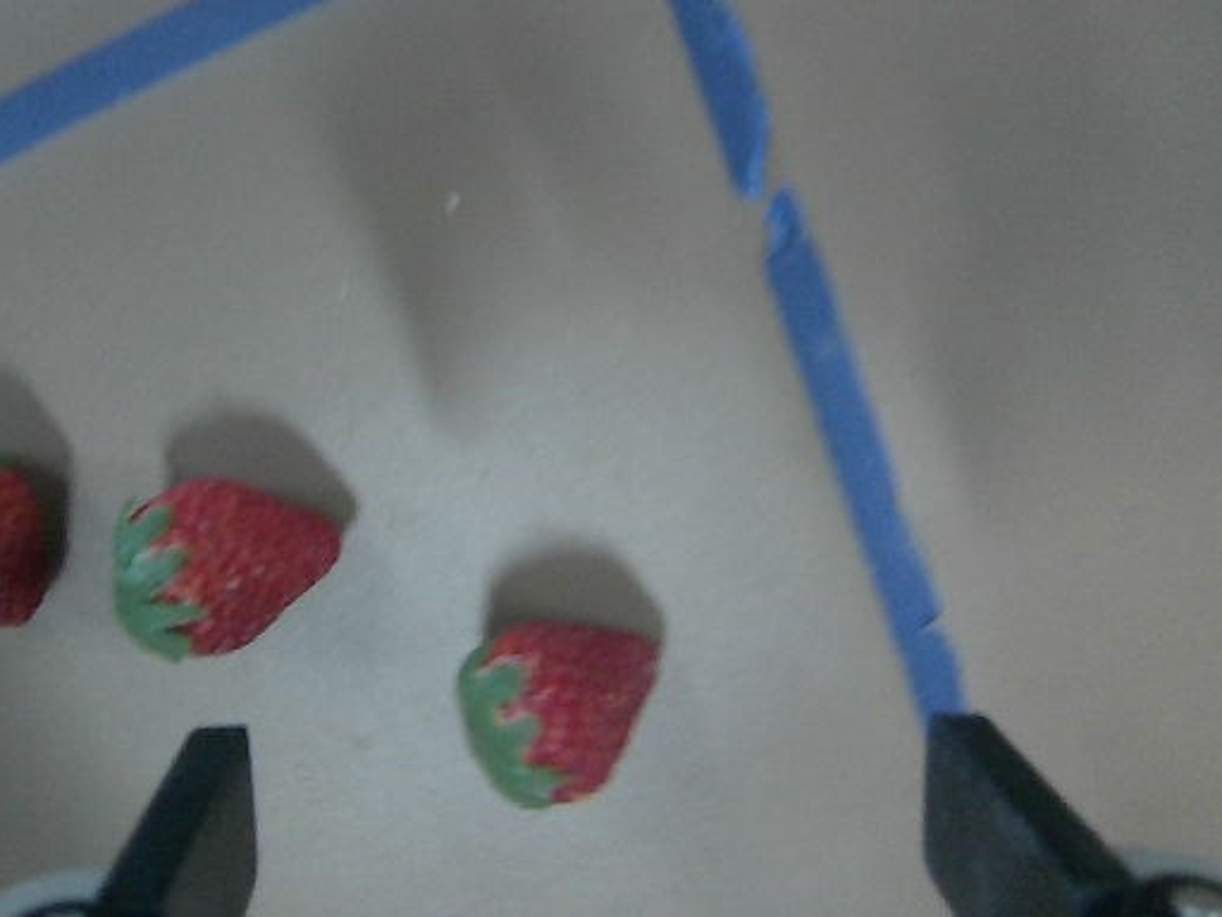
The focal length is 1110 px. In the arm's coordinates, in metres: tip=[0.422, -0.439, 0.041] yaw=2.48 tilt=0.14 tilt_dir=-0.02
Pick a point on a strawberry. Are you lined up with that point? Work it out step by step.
Strawberry: pixel (215, 557)
Going straight down, the gripper lands at: (590, 636)
Offset right in the image ~ -0.063 m
Offset up in the image ~ 0.018 m
Image right, in the arm's axes = (cos(yaw), sin(yaw)) = (cos(2.48), sin(2.48)) = (-0.789, 0.614)
Image up, in the arm's axes = (-sin(yaw), cos(yaw)) = (-0.614, -0.789)
Move = offset right * image right + offset up * image up = -0.063 * (-0.789, 0.614) + 0.018 * (-0.614, -0.789) = (0.039, -0.053) m
New position = tip + move = (0.422, -0.439) + (0.039, -0.053) = (0.461, -0.492) m
Length of the move = sqrt(0.039**2 + (-0.053)**2) = 0.066 m
Lined up (within 0.02 m)? 0.066 >= 0.02, so no
